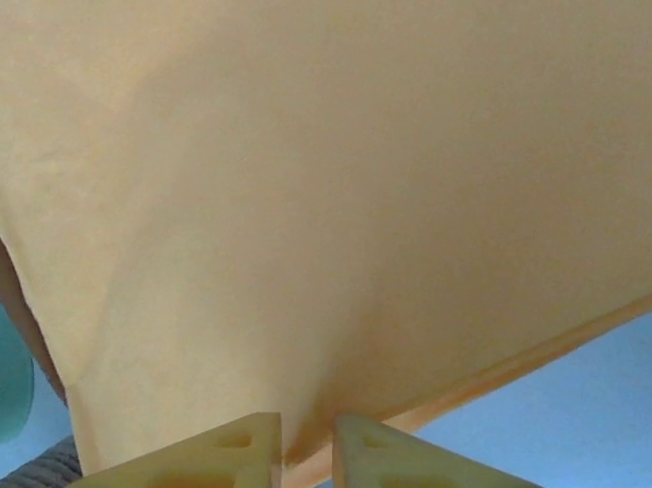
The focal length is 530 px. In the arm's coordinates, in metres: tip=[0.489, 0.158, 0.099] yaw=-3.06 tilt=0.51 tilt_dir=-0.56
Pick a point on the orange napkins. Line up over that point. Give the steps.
Orange napkins: pixel (385, 168)
Spot straight below the gripper: (346, 395)
Gap right in the picture ≈ 0.004 m
Gap up in the picture ≈ 0.047 m
Picture right, in the arm's axes = (cos(yaw), sin(yaw)) = (cos(-3.06), sin(-3.06)) = (-0.997, -0.082)
Picture up, in the arm's axes = (-sin(yaw), cos(yaw)) = (0.082, -0.997)
Move = gap right · picture right + gap up · picture up = 0.004 · (-0.997, -0.082) + 0.047 · (0.082, -0.997) = (0.000, -0.047) m
Target = tip + move = (0.489, 0.158) + (0.000, -0.047) = (0.489, 0.111) m
Length of the move = √(0.000² + (-0.047)²) = 0.047 m
Lined up before moving (within 0.02 m)? 0.047 ≥ 0.02, so no
